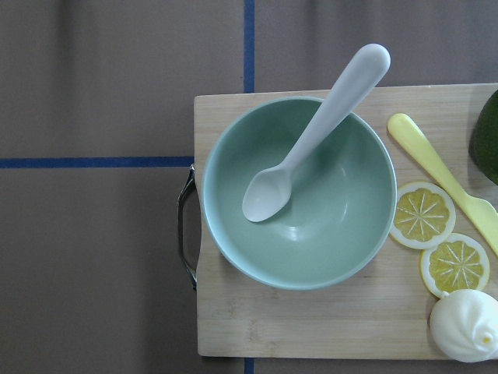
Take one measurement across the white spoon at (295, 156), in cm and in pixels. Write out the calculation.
Physical size ≈ 16.1 cm
Edges: (248, 219), (381, 45)
Size in the image = √((381 - 248)² + (219 - 45)²) = 219 px
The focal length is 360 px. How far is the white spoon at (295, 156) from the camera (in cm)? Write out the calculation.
Distance = focal length × physical size / size in the image = 360 × 16.1 / 219 = 26.5 cm
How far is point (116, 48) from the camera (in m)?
0.35
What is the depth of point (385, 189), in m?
0.25
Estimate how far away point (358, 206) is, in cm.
27.9
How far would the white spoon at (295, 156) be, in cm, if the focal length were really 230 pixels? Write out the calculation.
Distance = focal length × physical size / size in the image = 230 × 16.1 / 219 = 16.9 cm
